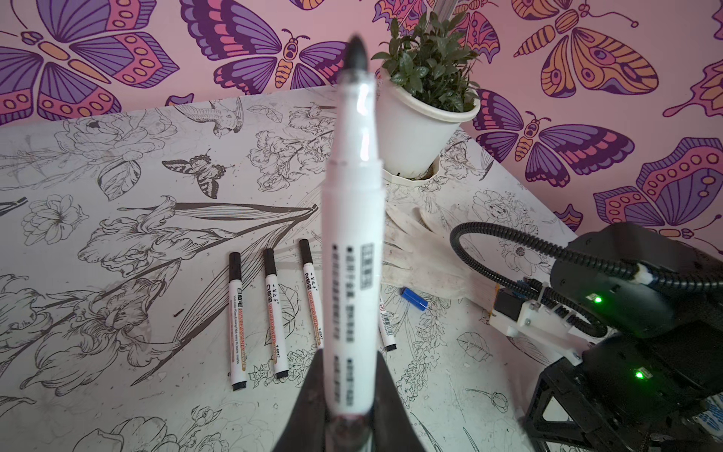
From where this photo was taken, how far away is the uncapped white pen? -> 4.8 cm
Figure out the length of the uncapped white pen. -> 8.1 cm
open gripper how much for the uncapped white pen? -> 1.3 cm
